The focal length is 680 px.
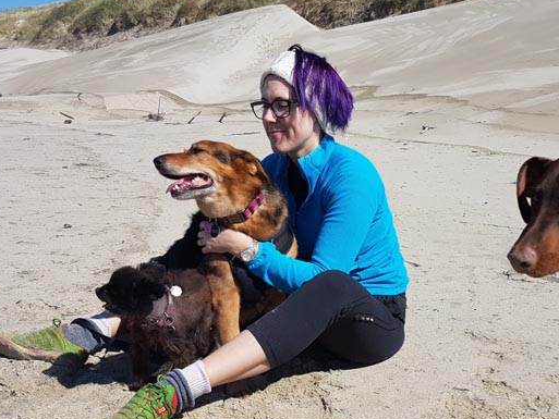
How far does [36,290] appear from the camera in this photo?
16.2ft

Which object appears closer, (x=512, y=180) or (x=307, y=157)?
(x=307, y=157)

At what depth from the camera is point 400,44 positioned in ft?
61.1

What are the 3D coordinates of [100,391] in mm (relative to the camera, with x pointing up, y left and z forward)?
(-937, 914, 3571)

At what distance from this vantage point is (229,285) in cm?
360

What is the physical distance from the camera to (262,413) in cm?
330

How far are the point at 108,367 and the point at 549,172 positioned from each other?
2.69m

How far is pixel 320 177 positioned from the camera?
363 cm

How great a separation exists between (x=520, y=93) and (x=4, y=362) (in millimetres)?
10402

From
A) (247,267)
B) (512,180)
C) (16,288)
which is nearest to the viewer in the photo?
(247,267)

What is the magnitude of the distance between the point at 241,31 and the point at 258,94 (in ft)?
20.5

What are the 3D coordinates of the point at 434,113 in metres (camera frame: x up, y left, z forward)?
(1.70, -2.74, 11.98)

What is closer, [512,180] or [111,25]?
[512,180]

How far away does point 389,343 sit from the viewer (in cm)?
354

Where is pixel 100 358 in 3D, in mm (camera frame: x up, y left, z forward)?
(-865, 1029, 4024)

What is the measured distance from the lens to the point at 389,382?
359cm

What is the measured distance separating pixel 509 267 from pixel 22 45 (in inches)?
1643

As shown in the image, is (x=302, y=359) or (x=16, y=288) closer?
(x=302, y=359)

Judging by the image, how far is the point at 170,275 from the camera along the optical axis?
365 cm

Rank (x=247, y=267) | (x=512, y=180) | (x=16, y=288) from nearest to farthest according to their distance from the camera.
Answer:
(x=247, y=267)
(x=16, y=288)
(x=512, y=180)

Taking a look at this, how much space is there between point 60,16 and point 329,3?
18885 millimetres

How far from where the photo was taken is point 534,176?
7.76 feet

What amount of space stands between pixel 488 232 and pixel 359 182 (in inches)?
118
